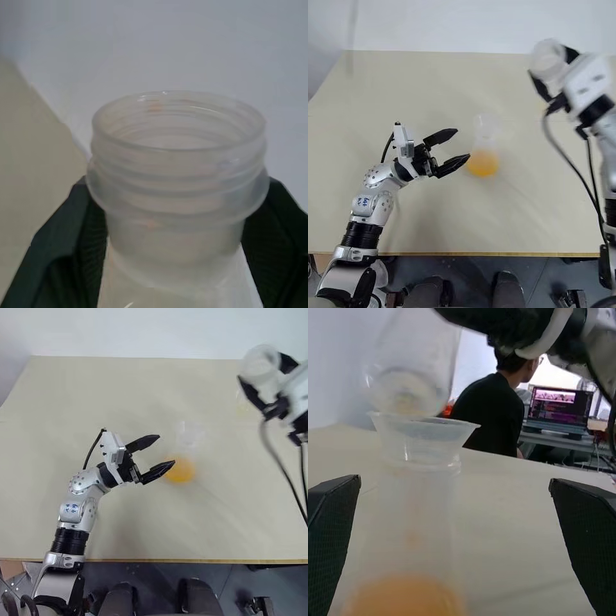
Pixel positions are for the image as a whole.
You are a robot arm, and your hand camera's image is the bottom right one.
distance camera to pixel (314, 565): 6.0 cm
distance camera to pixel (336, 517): 7.4 cm
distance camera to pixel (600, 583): 7.2 cm
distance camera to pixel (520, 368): 105.3 cm
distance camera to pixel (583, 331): 24.4 cm
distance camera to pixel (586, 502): 8.3 cm
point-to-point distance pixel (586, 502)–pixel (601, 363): 22.3 cm
